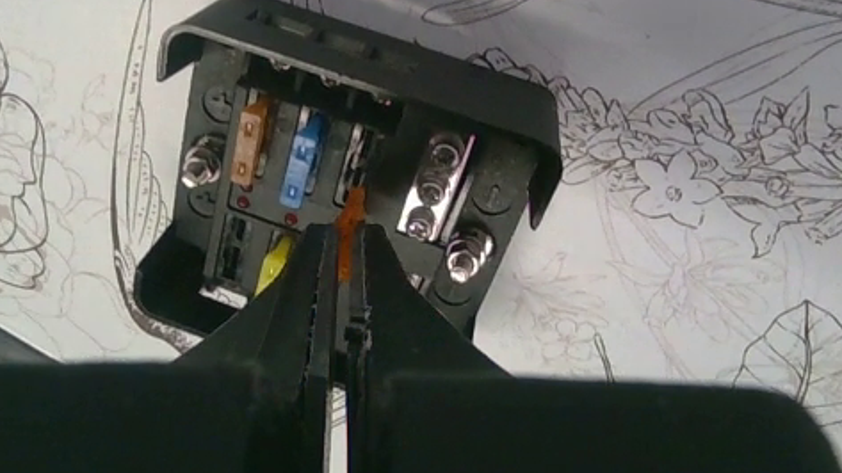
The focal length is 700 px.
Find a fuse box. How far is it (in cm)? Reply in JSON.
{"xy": [312, 105], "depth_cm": 15.2}
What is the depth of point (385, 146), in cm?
15.4
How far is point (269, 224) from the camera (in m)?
0.171
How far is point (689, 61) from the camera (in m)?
0.156
